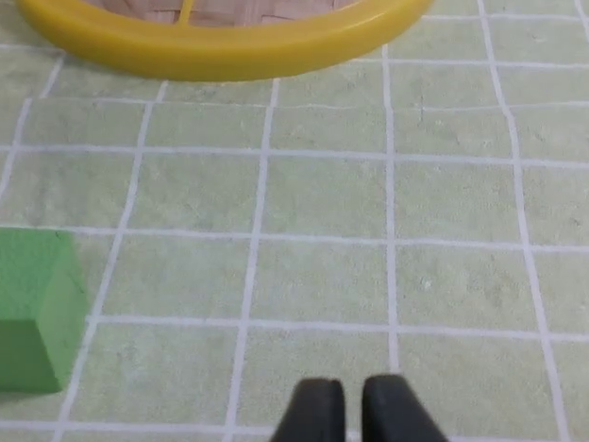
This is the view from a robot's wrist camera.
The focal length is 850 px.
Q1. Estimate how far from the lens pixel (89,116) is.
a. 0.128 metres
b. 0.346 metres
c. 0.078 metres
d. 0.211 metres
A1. b

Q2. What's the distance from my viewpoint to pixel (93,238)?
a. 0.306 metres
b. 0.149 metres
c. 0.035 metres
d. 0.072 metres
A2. a

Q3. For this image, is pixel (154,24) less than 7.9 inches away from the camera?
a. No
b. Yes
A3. a

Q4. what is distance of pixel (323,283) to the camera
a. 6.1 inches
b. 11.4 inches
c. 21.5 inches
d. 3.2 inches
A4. b

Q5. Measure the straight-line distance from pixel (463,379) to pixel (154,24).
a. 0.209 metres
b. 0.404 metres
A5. a

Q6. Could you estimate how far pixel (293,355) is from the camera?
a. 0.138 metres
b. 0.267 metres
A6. b

